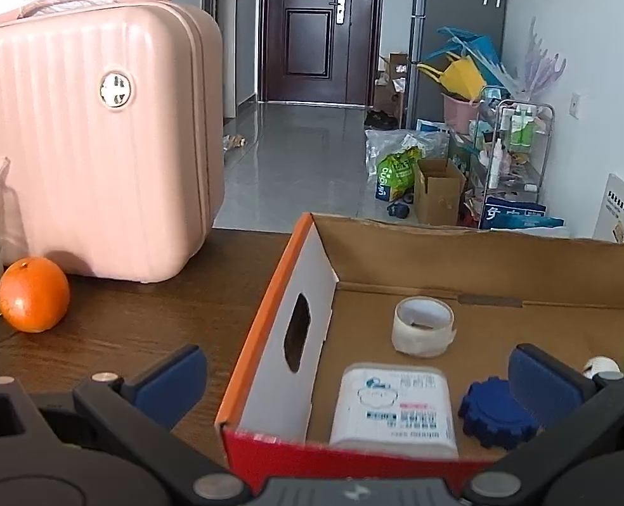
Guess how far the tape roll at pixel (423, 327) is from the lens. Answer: ~343 mm
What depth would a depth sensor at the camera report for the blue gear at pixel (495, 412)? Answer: ~258 mm
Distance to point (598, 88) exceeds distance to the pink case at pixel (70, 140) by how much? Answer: ~972 mm
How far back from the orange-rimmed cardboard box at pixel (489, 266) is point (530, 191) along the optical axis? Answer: ~1449 mm
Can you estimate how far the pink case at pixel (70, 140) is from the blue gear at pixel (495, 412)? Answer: ~354 mm
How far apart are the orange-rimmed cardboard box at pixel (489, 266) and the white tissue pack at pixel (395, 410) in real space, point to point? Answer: ~190 mm
